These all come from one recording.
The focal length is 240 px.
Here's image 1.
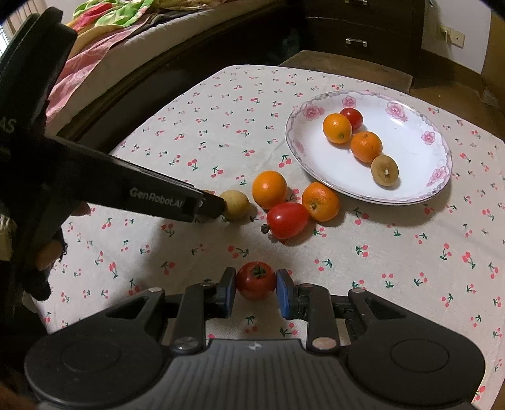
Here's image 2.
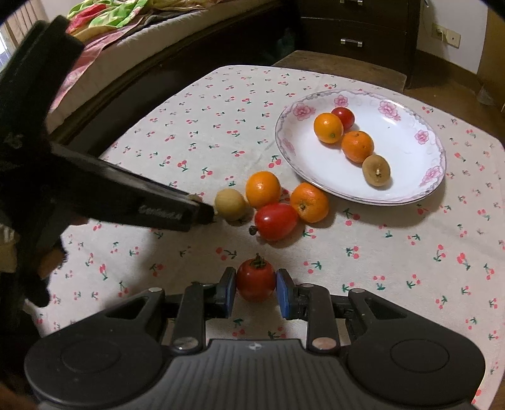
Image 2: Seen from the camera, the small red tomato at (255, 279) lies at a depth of 0.132 meters.
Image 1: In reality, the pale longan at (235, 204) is 0.021 meters wide.
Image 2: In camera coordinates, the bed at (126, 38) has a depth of 0.296 meters.
